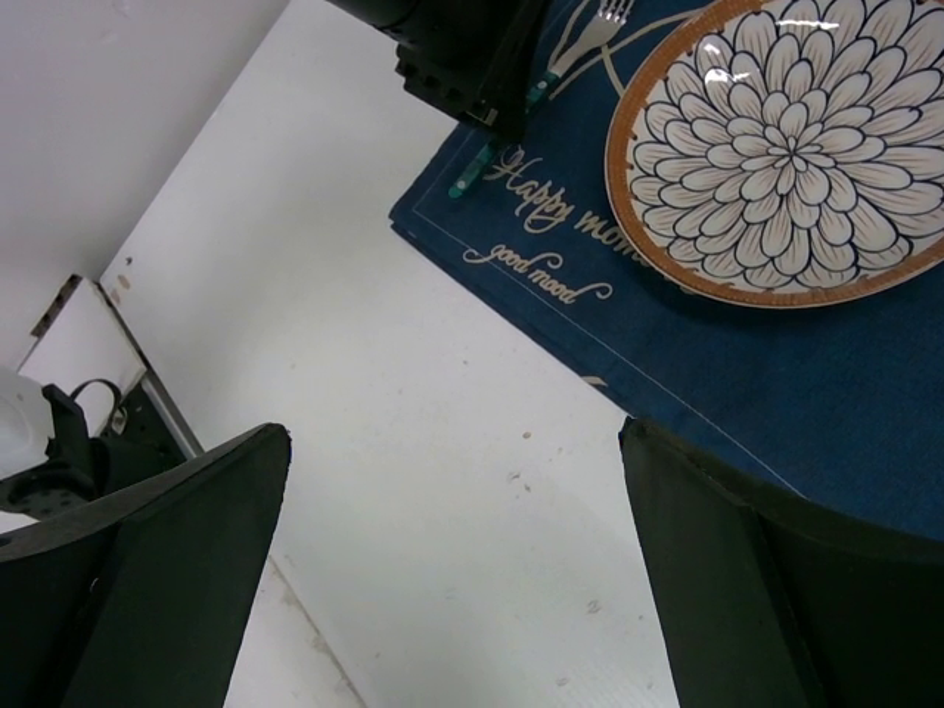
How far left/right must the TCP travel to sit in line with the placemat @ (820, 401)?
right by 18.7cm
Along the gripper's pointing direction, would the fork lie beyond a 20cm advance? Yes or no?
yes
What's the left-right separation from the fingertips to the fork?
right by 10.8cm
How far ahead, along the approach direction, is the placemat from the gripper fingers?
about 9.5cm
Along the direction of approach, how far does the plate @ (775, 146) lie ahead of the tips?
about 23.1cm
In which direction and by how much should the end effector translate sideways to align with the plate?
right by 18.3cm
